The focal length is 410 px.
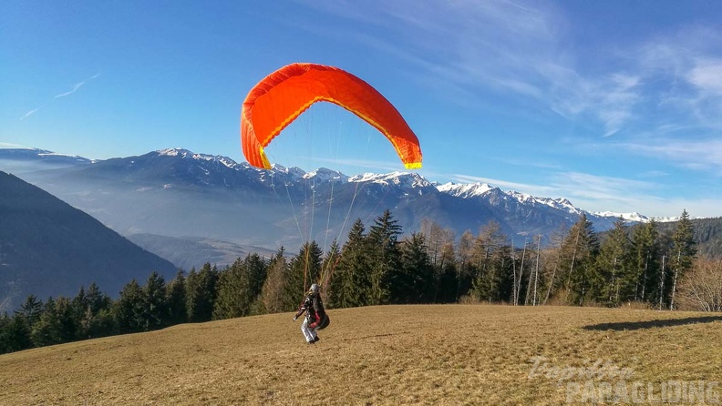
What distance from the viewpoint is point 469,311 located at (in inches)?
1123

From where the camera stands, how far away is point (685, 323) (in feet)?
50.5

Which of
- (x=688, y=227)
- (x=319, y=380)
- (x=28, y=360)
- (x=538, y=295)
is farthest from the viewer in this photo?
(x=538, y=295)

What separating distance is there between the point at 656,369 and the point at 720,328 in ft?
22.5

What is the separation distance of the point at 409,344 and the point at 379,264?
28.6m

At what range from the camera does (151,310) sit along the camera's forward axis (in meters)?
56.6

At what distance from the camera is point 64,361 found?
20688 mm

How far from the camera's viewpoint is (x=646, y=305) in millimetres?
37438

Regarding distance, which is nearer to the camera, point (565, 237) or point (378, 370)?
point (378, 370)

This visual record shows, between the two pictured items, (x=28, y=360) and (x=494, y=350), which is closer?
(x=494, y=350)

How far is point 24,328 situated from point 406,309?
44.4 m

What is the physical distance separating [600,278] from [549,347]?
3730cm

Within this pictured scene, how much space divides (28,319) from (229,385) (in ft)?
191

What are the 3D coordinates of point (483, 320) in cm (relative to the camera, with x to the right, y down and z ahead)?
(600, 578, 2011)

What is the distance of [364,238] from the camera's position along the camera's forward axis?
4525 centimetres

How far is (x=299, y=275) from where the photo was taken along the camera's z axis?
47781mm

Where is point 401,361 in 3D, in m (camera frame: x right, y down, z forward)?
(1.19, 4.68, 12.07)

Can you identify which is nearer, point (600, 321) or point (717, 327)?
point (717, 327)

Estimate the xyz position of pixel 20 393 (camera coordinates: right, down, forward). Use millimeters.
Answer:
(-12087, 6780, 14578)

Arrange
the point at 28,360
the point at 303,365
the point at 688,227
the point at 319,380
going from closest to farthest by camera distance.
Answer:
the point at 319,380
the point at 303,365
the point at 28,360
the point at 688,227

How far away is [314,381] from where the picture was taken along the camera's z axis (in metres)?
10.9

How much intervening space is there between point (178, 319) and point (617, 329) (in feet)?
195

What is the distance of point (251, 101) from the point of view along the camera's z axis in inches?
486
